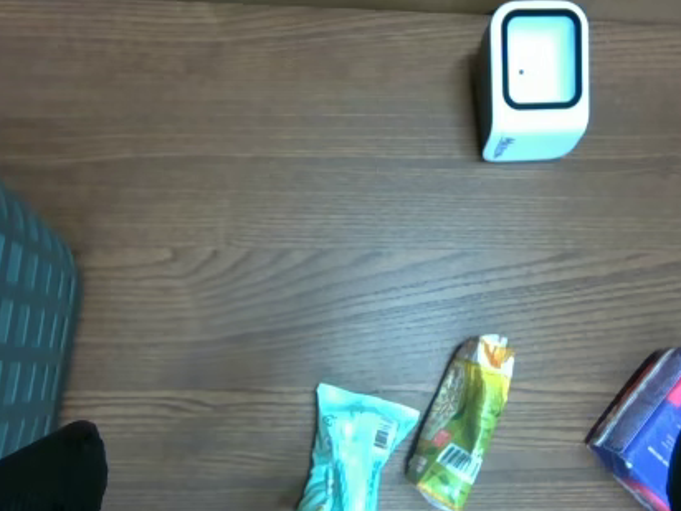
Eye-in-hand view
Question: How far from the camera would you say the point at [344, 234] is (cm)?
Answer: 49.7 centimeters

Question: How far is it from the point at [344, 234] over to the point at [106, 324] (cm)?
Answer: 22.0 centimeters

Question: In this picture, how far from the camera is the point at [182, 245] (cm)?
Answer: 49.1 centimeters

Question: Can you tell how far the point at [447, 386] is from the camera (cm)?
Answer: 45.3 centimeters

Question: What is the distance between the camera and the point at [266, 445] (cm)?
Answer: 45.3 centimeters

